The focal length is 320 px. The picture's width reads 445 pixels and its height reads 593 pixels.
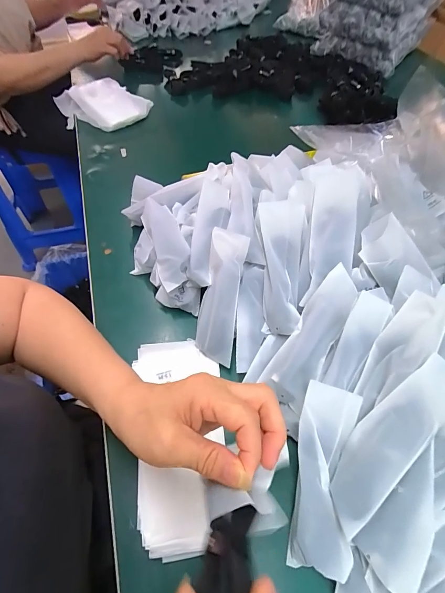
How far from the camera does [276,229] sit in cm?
37.5

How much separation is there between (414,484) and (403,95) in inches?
18.18

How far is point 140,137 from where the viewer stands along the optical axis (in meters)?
0.694

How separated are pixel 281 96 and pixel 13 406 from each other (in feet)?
2.780

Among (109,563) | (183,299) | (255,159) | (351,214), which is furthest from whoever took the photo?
(255,159)

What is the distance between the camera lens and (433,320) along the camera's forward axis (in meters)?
0.253

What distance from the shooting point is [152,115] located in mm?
717

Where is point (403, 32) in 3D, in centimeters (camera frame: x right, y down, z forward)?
(44.5, -65.1, 78.7)

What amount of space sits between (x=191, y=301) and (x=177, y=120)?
0.539 m

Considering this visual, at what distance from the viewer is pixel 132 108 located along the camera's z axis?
0.691m

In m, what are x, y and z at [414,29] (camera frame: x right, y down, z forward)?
(0.514, -0.713, 0.854)

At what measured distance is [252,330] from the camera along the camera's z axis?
14.59 inches

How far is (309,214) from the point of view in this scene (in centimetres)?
38.0

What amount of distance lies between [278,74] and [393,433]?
868mm

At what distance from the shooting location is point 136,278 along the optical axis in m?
0.464

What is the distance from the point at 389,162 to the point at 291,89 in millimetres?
463

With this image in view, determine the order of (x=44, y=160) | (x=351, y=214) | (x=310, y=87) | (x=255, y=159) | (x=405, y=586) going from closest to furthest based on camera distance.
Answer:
(x=405, y=586)
(x=351, y=214)
(x=255, y=159)
(x=310, y=87)
(x=44, y=160)

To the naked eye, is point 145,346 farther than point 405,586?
Yes

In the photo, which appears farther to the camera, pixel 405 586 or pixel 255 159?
pixel 255 159

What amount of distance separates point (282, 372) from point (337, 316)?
0.260 feet

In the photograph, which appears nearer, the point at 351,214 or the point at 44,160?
the point at 351,214

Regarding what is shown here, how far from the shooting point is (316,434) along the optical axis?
285 mm

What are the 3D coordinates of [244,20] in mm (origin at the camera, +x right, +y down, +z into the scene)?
(74, -936, 1085)
